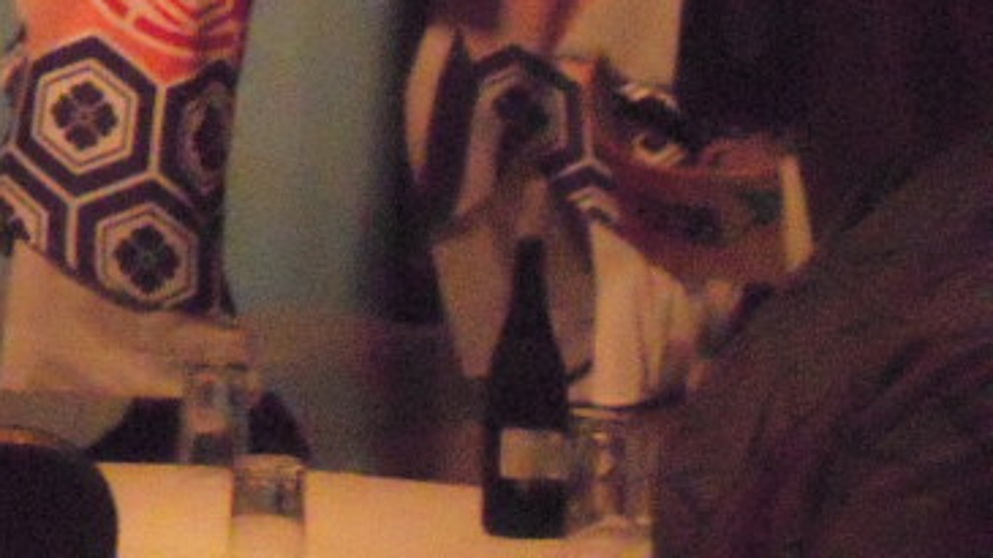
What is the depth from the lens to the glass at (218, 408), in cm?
750.0
